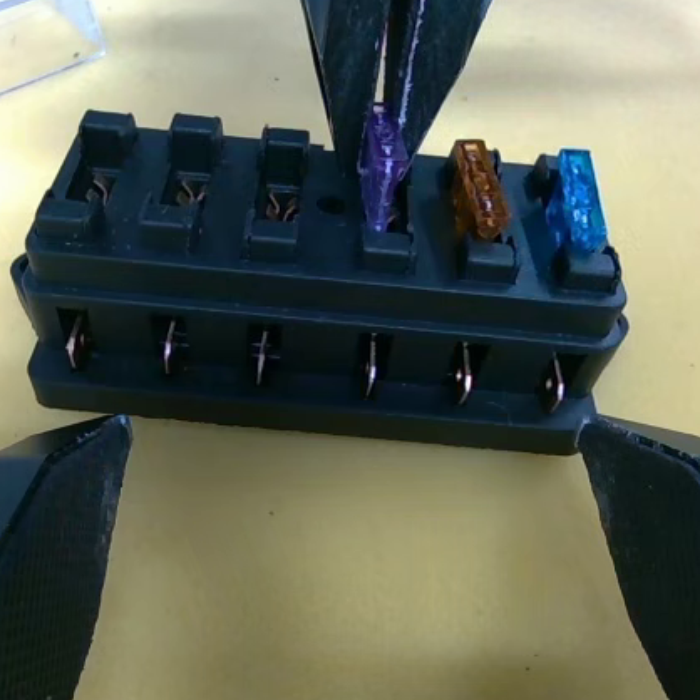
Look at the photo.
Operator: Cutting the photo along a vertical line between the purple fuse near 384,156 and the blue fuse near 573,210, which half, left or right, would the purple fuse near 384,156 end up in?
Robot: left
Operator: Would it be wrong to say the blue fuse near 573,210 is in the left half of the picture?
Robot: yes
